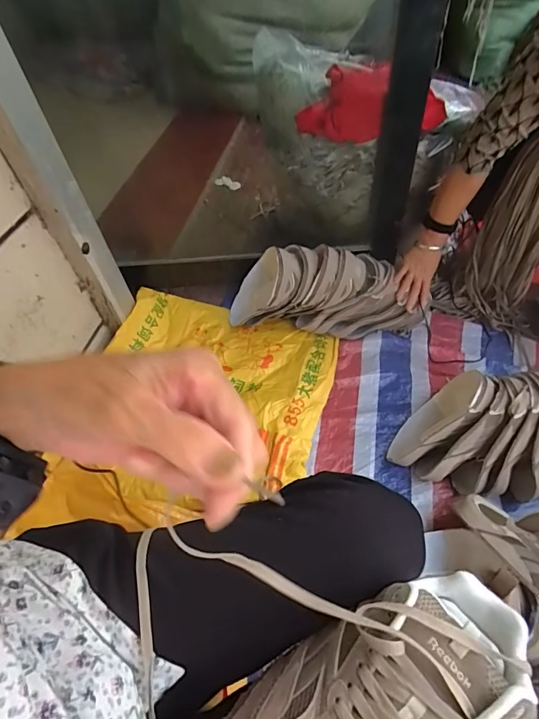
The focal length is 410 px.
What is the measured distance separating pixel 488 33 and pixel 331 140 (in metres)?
1.366

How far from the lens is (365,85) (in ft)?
2.432

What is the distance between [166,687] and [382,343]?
82.0 centimetres

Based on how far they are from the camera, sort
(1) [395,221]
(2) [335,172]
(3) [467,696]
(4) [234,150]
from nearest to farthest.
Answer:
(3) [467,696] → (2) [335,172] → (1) [395,221] → (4) [234,150]

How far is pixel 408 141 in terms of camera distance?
82.5 cm

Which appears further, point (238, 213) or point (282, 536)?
point (238, 213)

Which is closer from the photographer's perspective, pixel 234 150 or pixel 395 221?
pixel 395 221

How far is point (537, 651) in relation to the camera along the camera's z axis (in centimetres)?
54.5

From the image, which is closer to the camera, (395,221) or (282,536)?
(282,536)

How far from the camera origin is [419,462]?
2.657 feet

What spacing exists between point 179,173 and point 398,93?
104.7cm

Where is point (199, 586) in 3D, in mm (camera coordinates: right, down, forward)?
(-60, 195, 347)

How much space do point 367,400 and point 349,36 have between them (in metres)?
1.347

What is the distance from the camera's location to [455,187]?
0.784 metres

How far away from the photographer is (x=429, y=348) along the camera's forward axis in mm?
973

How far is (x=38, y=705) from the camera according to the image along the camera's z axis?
0.768 feet

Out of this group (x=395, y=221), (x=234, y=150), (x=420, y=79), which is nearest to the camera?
(x=420, y=79)

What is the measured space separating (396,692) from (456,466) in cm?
56.3

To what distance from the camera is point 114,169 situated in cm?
171.1

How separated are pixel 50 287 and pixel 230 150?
3.693 ft

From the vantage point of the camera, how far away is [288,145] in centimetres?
85.8

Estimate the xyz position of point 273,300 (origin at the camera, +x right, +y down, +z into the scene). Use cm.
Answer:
(0.8, -13.5, 92.8)

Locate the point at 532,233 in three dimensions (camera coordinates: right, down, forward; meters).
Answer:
(0.535, -0.256, 0.824)
